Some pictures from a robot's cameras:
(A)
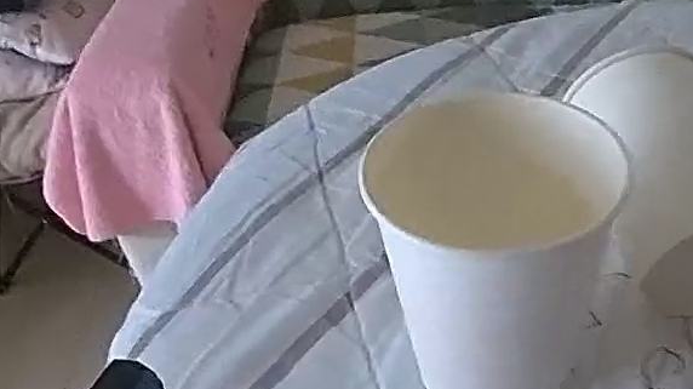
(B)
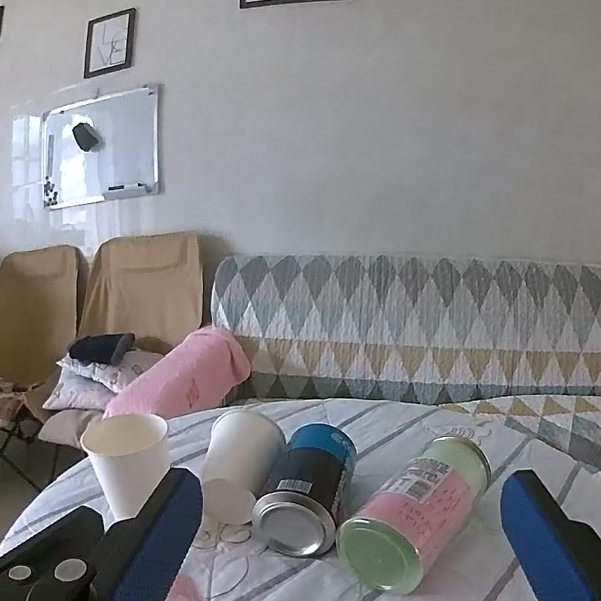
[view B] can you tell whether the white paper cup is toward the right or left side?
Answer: left
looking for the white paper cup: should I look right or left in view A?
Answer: right
